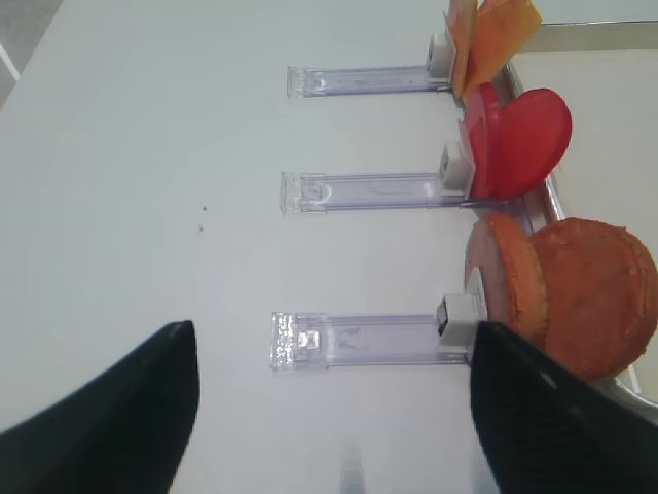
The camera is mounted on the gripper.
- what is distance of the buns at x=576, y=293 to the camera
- About 27.9cm.
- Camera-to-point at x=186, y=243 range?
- It's 38.3cm away.
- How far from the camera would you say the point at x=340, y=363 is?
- Close to 32.3cm.
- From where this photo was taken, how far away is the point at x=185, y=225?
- Approximately 39.3cm.
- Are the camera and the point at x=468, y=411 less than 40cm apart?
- yes
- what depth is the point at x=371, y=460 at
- About 29.0cm.
